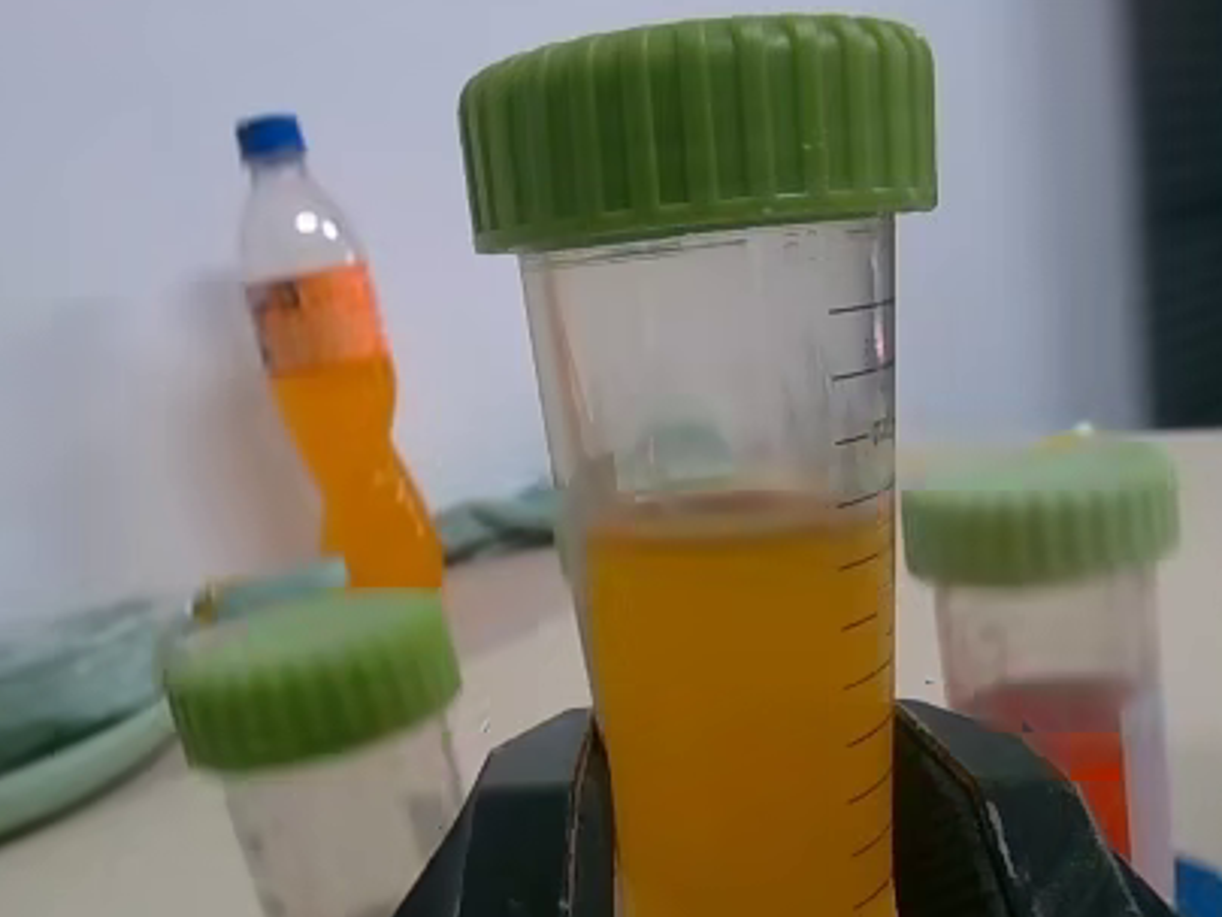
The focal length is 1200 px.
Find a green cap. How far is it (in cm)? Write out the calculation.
Location: (751, 119)
Opposite edges: (465, 151), (932, 102)
Size in pixels = sqrt((932 - 465)^2 + (151 - 102)^2) = 470 px
Actual size: about 3.1 cm
Depth = focal length * actual size / size in pixels = 1200 * 3.1 / 470 = 7.9 cm
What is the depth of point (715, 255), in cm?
7.9
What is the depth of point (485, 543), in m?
0.704
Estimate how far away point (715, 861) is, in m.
0.092
